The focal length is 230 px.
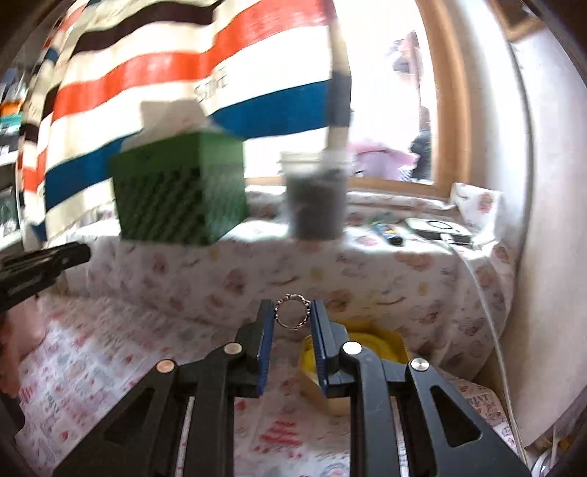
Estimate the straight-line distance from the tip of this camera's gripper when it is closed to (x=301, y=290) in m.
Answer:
0.15

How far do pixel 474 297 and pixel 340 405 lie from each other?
22.4cm

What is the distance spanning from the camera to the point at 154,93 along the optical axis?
0.26 m

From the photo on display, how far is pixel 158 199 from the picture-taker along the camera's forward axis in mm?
237

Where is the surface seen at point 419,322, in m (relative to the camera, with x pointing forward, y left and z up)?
(0.253, -0.170, -0.099)

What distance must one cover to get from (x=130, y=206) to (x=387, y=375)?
334mm

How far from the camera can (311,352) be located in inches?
9.34

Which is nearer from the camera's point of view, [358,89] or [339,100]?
[339,100]

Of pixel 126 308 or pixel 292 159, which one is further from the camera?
pixel 126 308

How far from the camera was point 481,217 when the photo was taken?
24.4 cm

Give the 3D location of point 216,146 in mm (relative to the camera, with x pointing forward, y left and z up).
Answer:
(237, 90, 120)

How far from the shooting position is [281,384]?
22.7 centimetres

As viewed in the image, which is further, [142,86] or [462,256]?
[142,86]

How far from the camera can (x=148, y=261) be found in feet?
1.00

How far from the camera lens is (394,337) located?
0.24 meters

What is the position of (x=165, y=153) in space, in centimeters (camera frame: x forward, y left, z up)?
(21.3, 14.6, 10.8)

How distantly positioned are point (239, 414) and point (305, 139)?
338 mm

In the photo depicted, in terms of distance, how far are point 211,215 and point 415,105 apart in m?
0.43

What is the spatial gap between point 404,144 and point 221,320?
0.46 meters

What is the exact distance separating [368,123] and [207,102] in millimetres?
305

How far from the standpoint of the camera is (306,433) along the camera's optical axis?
0.536ft

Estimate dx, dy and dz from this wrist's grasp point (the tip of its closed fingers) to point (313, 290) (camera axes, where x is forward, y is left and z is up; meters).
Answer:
(0.141, -0.025, -0.015)

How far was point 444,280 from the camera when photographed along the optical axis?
231 mm

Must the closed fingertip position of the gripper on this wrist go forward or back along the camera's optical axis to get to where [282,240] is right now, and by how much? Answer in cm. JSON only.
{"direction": "forward", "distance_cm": 13.2}

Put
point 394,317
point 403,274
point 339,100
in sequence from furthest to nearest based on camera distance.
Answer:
point 394,317
point 403,274
point 339,100

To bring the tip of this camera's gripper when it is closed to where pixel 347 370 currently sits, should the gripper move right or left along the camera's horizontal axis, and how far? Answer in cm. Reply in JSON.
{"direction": "right", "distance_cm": 1.8}

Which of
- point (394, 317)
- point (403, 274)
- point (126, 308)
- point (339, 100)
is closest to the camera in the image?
point (339, 100)
